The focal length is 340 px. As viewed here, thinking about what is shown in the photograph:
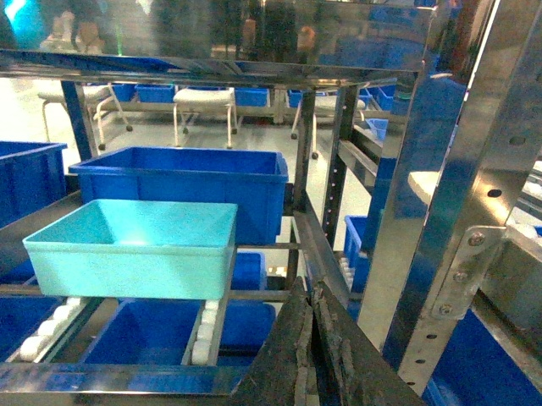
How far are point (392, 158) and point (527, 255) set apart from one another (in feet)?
0.53

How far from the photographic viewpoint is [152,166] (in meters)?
1.09

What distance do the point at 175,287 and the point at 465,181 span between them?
1.480ft

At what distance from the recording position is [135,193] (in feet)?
2.54

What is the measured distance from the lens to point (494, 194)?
305 mm

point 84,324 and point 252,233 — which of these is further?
point 252,233

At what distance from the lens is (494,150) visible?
283 mm

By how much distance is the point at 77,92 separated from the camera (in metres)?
0.98

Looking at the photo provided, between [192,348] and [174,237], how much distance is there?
13.08 inches

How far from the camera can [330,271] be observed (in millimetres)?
648

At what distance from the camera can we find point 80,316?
558 millimetres

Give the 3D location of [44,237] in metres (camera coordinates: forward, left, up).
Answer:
(0.583, 0.398, -0.051)

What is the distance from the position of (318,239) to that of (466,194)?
1.559ft

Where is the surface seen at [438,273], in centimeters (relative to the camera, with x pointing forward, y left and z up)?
(34.9, -16.9, -6.9)

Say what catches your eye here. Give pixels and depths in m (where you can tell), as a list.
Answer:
- bolted bracket (461, 254): 0.337 m
- bin (134, 248)

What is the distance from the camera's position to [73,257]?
53.2 centimetres

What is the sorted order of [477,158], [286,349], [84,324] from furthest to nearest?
[84,324]
[477,158]
[286,349]

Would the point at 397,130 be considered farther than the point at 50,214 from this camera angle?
No
